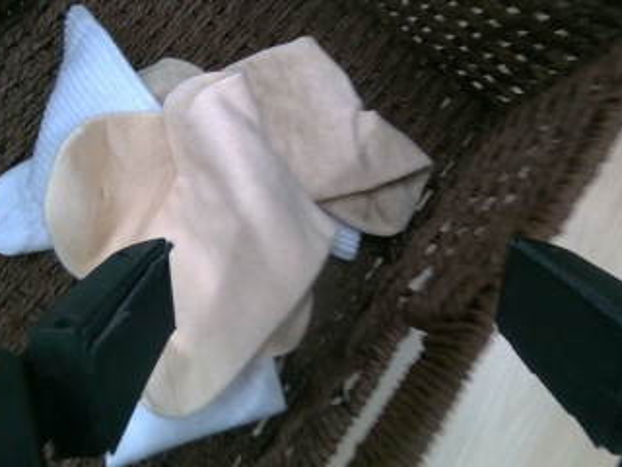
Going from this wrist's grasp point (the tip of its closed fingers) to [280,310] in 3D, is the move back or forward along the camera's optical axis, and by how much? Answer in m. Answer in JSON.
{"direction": "forward", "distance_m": 0.044}

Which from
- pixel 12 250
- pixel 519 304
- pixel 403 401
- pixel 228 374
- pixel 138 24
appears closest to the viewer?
pixel 519 304

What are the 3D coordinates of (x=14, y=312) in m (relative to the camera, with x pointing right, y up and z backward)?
(-0.140, -0.037, -0.193)

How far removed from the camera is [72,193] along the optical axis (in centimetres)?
15.9

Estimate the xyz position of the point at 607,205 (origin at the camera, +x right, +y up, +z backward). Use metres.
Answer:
(0.190, 0.018, -0.277)

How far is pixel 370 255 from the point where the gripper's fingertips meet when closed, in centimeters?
12.1

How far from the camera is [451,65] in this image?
9.67 inches

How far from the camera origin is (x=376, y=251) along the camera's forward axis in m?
0.233

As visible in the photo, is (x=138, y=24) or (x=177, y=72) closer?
(x=177, y=72)

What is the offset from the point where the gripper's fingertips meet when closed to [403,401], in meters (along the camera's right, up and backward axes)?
(0.023, -0.044, -0.016)

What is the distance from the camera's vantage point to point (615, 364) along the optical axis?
6.7 cm

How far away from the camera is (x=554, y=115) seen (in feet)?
0.579

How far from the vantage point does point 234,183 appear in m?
0.158

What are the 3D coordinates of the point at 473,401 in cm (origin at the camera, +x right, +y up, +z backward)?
(9.0, -9.3, -23.6)

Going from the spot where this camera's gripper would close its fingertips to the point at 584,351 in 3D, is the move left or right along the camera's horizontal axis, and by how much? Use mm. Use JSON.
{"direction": "right", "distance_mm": 41}

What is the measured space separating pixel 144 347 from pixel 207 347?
8.3 centimetres

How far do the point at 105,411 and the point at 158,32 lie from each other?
220 mm

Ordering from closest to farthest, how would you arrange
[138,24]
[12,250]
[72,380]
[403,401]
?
1. [72,380]
2. [403,401]
3. [12,250]
4. [138,24]

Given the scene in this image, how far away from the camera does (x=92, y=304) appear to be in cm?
6.8

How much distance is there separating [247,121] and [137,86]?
5.8cm

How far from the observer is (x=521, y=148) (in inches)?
7.13

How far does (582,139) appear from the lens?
5.72 inches

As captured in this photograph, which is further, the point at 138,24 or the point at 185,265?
the point at 138,24

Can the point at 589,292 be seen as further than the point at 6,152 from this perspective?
No

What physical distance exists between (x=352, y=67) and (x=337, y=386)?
17.9 cm

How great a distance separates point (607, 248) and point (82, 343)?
30.5 centimetres

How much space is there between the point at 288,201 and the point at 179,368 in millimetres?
77
